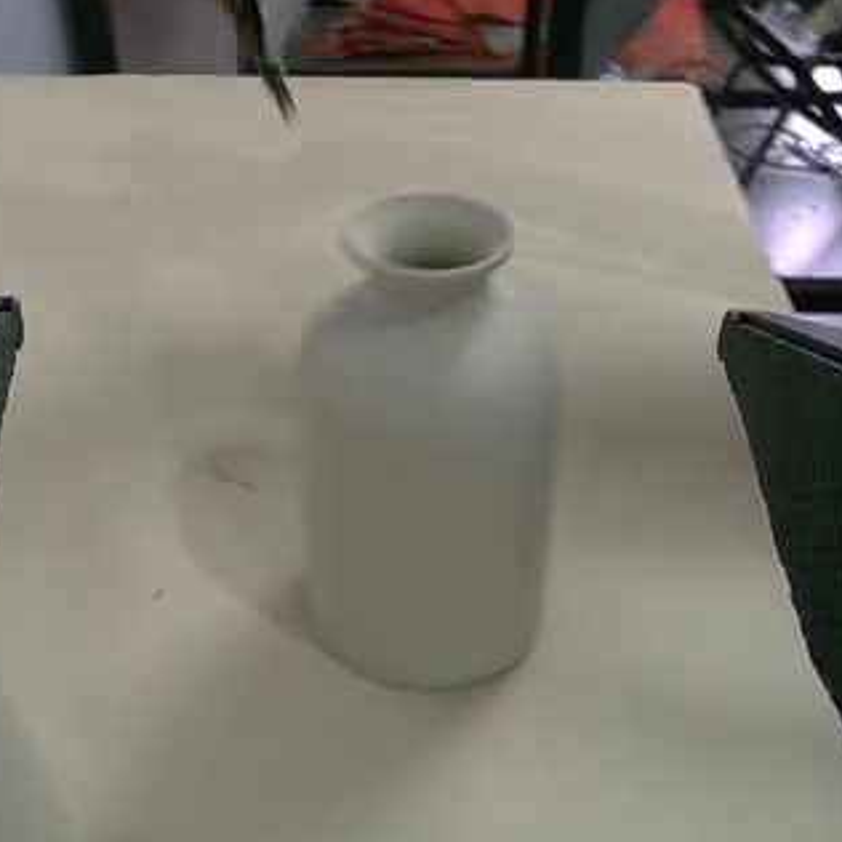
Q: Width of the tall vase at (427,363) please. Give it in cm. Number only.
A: 6.5
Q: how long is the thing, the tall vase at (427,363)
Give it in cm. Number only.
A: 13.8
